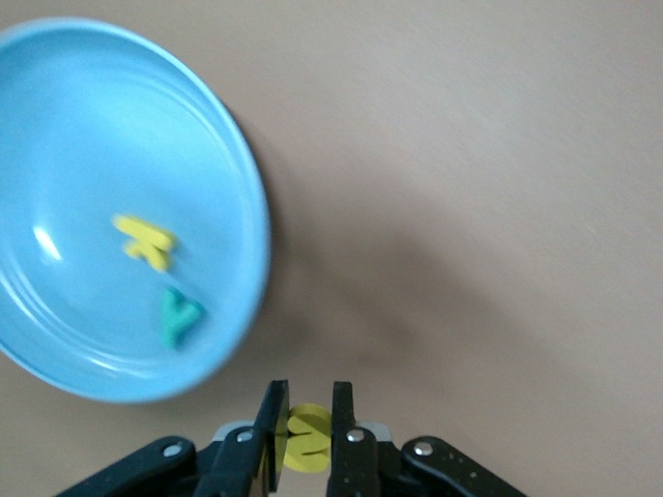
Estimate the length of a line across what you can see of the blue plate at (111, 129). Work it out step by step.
True size: about 18.7 cm
Edges: (134, 34), (134, 401)
Apparent size = 401 - 34 = 367 px
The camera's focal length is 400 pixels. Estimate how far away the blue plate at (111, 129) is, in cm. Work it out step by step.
Distance from the camera = focal length * true size / apparent size = 400 * 18.7 / 367 = 20.4 cm
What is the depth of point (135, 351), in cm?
23.8
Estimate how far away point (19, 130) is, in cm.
22.5
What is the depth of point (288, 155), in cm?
20.8
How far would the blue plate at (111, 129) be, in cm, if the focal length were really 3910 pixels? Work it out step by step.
Distance from the camera = focal length * true size / apparent size = 3910 * 18.7 / 367 = 199.2 cm
